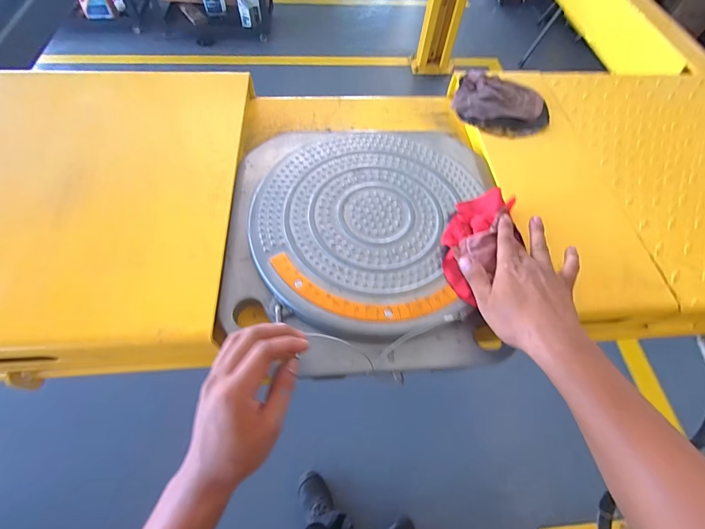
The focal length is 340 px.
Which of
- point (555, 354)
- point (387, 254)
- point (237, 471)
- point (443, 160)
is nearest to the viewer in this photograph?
point (237, 471)

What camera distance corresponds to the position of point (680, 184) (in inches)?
19.85

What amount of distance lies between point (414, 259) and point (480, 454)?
1.193 meters

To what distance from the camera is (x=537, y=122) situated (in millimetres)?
568

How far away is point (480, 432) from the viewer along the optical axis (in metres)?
1.295

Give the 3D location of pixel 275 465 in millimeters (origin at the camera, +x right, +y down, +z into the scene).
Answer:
(-278, 728, 1230)

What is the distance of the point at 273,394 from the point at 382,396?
111.3 centimetres

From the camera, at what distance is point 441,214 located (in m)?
0.466

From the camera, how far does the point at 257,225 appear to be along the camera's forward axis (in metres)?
0.442

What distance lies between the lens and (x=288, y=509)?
119.8cm

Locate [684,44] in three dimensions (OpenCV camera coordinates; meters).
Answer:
(0.810, -0.538, 0.828)

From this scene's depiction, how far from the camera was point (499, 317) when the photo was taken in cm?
35.9

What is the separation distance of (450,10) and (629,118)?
226.6cm

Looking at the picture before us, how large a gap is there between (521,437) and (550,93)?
3.966ft

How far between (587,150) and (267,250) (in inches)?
20.48

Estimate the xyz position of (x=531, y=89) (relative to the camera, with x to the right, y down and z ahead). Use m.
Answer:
(0.326, -0.318, 0.618)

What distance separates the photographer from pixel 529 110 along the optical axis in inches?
22.56

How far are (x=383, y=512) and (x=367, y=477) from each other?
12.3 centimetres

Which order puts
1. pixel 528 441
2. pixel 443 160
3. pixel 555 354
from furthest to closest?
pixel 528 441 → pixel 443 160 → pixel 555 354

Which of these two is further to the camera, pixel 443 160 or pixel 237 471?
pixel 443 160

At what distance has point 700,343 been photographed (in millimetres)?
544

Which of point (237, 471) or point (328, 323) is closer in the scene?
point (237, 471)

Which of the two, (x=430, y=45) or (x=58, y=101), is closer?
(x=58, y=101)
